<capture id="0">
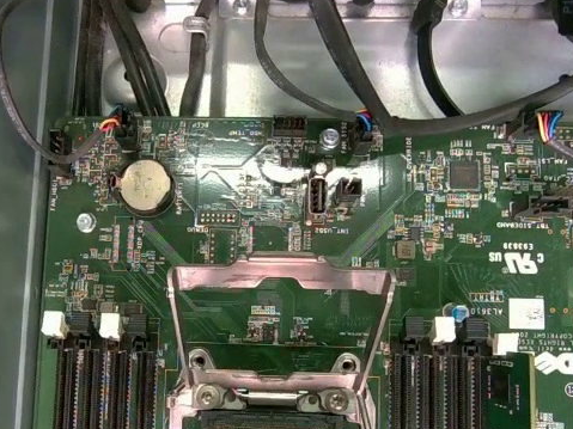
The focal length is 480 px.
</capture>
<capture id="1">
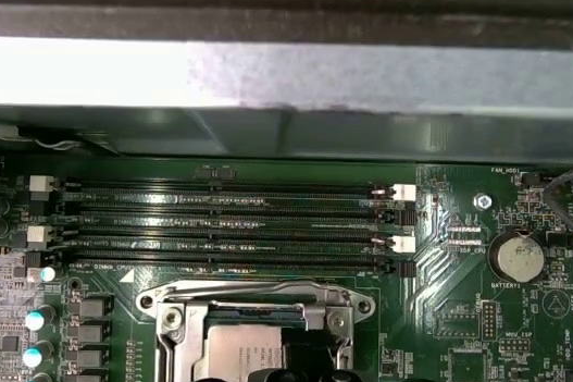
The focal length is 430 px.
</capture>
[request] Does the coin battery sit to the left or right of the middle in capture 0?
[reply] left
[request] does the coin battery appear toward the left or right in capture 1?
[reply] right
